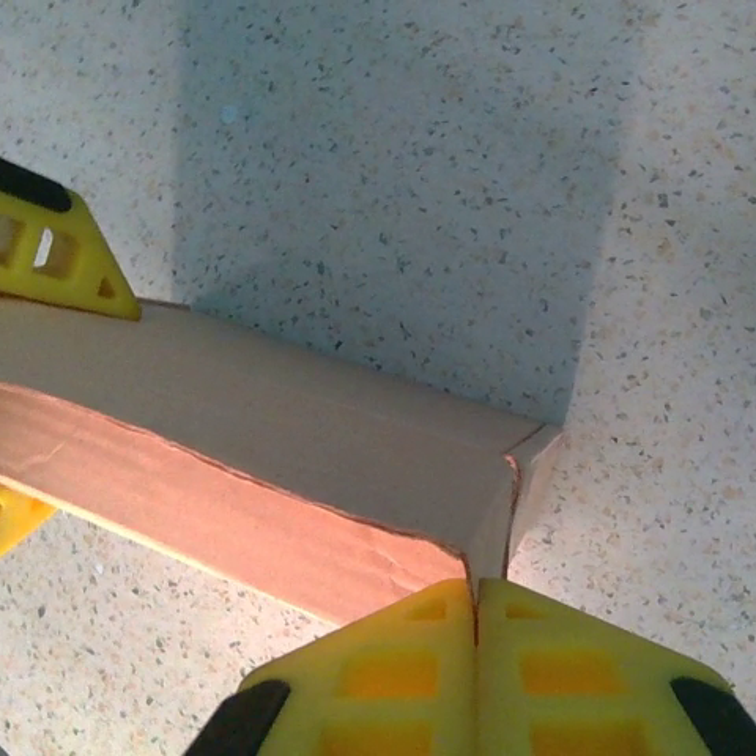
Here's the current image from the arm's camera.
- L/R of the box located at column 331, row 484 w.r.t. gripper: Left.
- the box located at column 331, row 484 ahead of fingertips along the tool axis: 1.9 centimeters.
